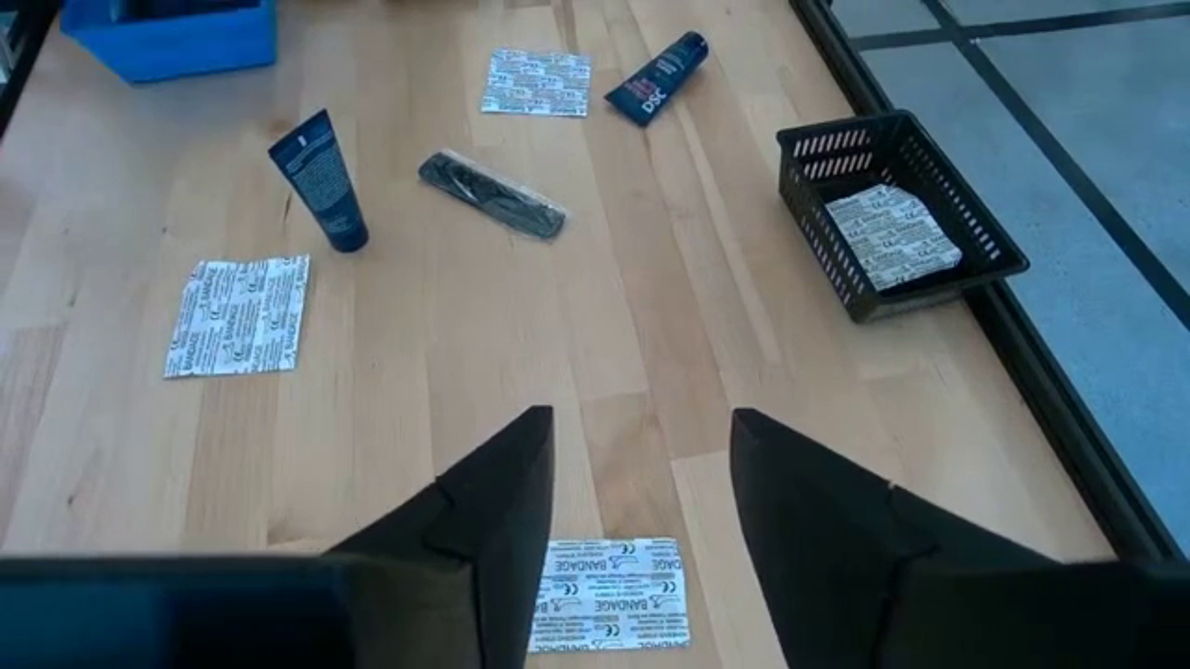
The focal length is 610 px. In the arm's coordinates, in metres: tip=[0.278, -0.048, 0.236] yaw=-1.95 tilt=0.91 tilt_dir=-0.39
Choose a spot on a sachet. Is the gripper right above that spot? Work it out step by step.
Sachet: pixel (605, 595)
Going straight down, the gripper lands at: (605, 611)
Offset right in the picture ~ 0.000 m
Offset up in the picture ~ 0.009 m
Picture right, in the arm's axes = (cos(yaw), sin(yaw)) = (cos(-1.95), sin(-1.95)) = (-0.370, -0.929)
Picture up, in the arm's axes = (-sin(yaw), cos(yaw)) = (0.929, -0.370)
Move = offset right * picture right + offset up * picture up = 0.000 * (-0.370, -0.929) + 0.009 * (0.929, -0.370) = (0.008, -0.003) m
New position = tip + move = (0.278, -0.048) + (0.008, -0.003) = (0.286, -0.051) m
Distance to move = sqrt(0.008**2 + (-0.003)**2) = 0.009 m
Lined up (within 0.02 m)? 0.009 < 0.02, so yes
